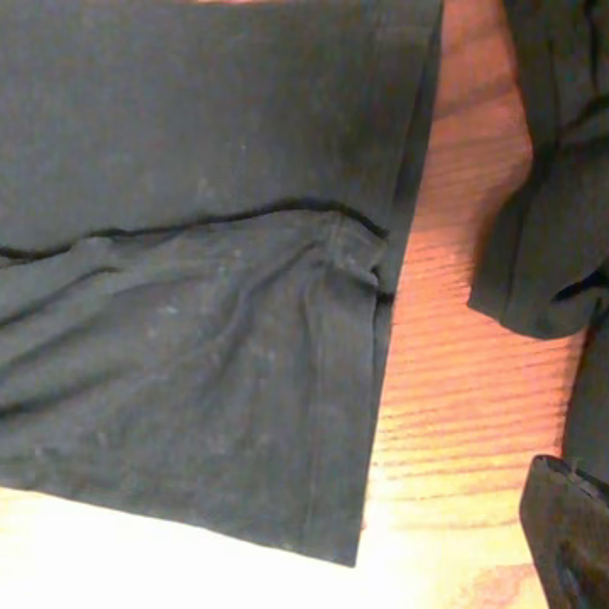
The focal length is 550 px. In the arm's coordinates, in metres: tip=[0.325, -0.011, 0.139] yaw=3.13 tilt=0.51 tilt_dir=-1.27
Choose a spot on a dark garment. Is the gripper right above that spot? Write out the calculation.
Dark garment: pixel (61, 200)
Spot straight below the gripper: (306, 400)
Gap right in the image ≈ -0.119 m
Gap up in the image ≈ 0.093 m
Image right, in the arm's axes = (cos(yaw), sin(yaw)) = (cos(3.13), sin(3.13)) = (-1.000, 0.012)
Image up, in the arm's axes = (-sin(yaw), cos(yaw)) = (-0.012, -1.000)
Move = gap right * image right + gap up * image up = -0.119 * (-1.000, 0.012) + 0.093 * (-0.012, -1.000) = (0.118, -0.094) m
Goal = tip + move = (0.325, -0.011) + (0.118, -0.094) = (0.443, -0.105) m
Distance to move = sqrt(0.118^2 + (-0.094)^2) = 0.151 m
Lined up (within 0.02 m)? 0.151 >= 0.02, so no
